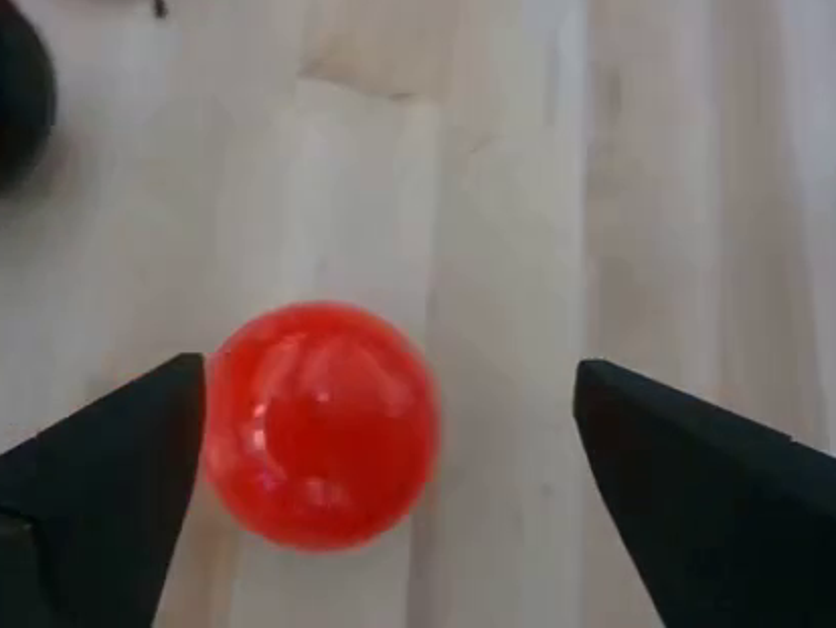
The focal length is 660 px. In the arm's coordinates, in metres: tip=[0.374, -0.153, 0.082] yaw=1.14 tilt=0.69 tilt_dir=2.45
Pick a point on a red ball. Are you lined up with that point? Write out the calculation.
Red ball: pixel (320, 444)
Spot straight below the gripper: (362, 399)
Error right in the image ≈ -0.009 m
Error up in the image ≈ -0.010 m
Image right, in the arm's axes = (cos(yaw), sin(yaw)) = (cos(1.14), sin(1.14)) = (0.418, 0.909)
Image up, in the arm's axes = (-sin(yaw), cos(yaw)) = (-0.909, 0.418)
Move = error right · image right + error up · image up = -0.009 · (0.418, 0.909) + (-0.010) · (-0.909, 0.418) = (0.005, -0.012) m
Target = tip + move = (0.374, -0.153) + (0.005, -0.012) = (0.379, -0.165) m
Distance to move = √(0.005² + (-0.012)²) = 0.013 m
Lined up (within 0.02 m)? 0.013 < 0.02, so yes
